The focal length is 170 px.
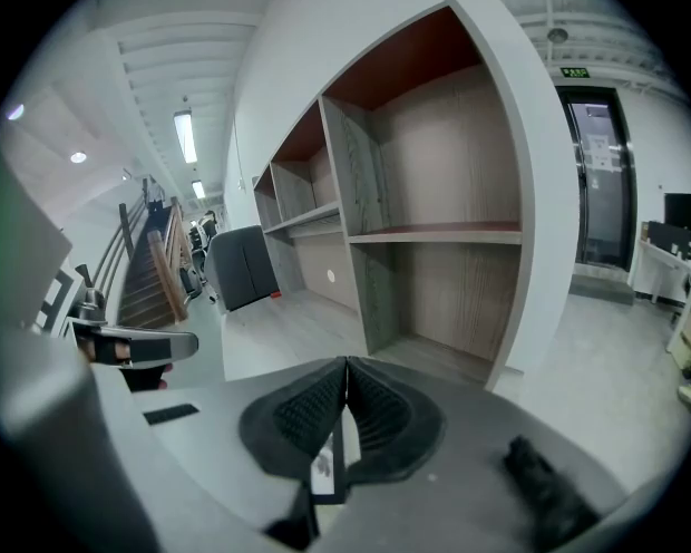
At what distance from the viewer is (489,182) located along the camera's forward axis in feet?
0.612

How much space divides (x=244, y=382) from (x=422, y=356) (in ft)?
1.214

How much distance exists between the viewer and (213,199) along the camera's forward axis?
3.114 meters

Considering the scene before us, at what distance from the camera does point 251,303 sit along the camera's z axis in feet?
2.920

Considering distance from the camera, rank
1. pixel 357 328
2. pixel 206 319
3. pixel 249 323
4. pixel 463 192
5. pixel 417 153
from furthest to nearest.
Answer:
pixel 206 319 → pixel 249 323 → pixel 357 328 → pixel 417 153 → pixel 463 192

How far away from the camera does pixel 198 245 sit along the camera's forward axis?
2.005 meters

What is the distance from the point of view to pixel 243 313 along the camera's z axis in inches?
27.97

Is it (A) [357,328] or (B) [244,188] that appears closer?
(A) [357,328]

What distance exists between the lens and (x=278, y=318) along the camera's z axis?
628 millimetres

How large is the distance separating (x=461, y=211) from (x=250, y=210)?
1725 millimetres

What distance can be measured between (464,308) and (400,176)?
293 millimetres

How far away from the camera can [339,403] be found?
9.6 centimetres

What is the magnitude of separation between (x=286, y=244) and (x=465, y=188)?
0.772m

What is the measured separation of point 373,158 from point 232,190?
2573mm

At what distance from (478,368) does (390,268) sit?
286 mm

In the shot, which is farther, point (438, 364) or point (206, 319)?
point (206, 319)

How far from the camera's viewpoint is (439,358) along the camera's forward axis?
1.033ft

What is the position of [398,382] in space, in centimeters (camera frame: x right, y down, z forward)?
(2.6, 5.3, 7.3)

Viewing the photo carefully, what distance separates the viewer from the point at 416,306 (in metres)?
0.381

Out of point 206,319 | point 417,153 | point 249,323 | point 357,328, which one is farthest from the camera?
point 206,319

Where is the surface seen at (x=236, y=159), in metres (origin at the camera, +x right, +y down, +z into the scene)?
(-1.152, -1.225, 1.387)

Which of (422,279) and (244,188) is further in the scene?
(244,188)

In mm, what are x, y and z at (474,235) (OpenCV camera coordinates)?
(127, -40, 139)
